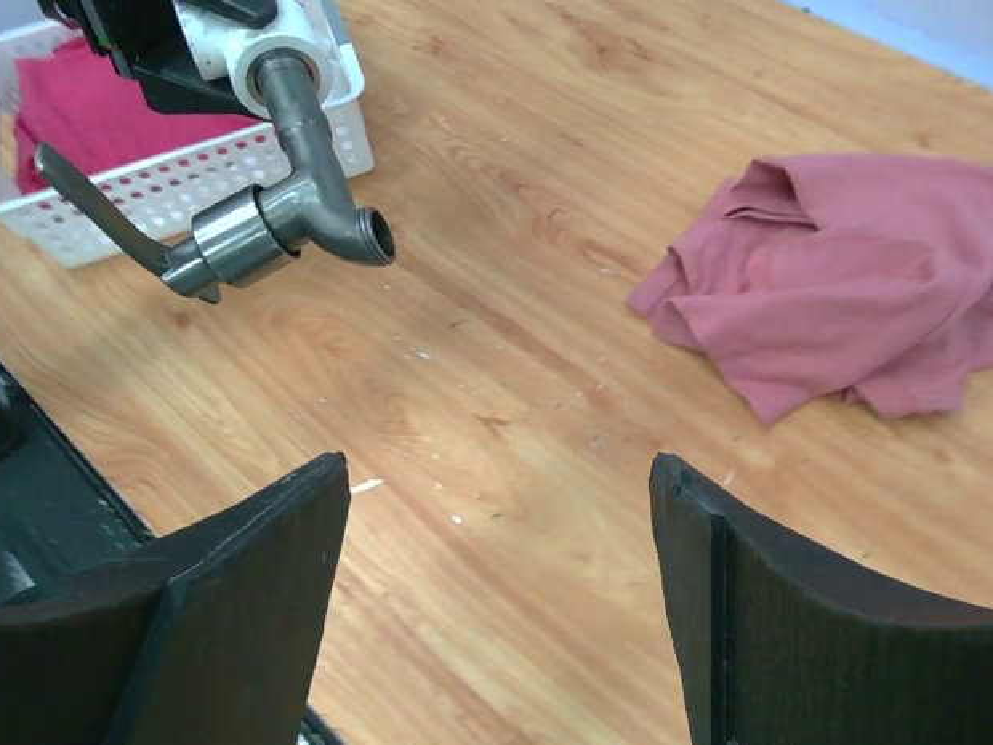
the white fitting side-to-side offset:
Left 10.6 cm
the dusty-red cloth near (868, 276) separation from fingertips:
37.8 cm
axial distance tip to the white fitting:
17.8 cm
